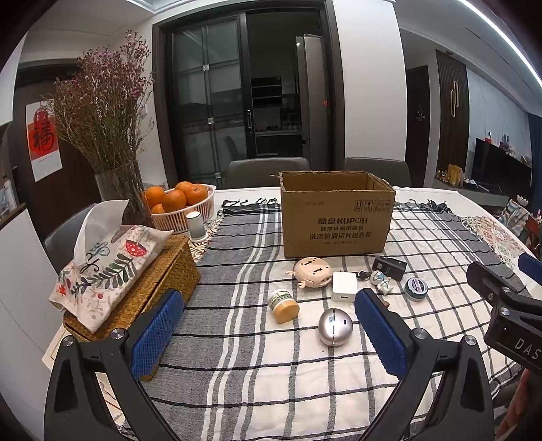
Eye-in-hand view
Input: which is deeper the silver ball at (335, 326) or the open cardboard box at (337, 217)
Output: the open cardboard box
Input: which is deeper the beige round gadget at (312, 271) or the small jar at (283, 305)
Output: the beige round gadget
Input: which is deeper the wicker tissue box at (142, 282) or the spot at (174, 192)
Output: the spot at (174, 192)
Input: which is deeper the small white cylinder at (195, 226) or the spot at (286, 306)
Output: the small white cylinder at (195, 226)
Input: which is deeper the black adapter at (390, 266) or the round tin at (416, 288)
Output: the black adapter
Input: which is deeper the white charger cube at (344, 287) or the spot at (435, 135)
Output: the spot at (435, 135)
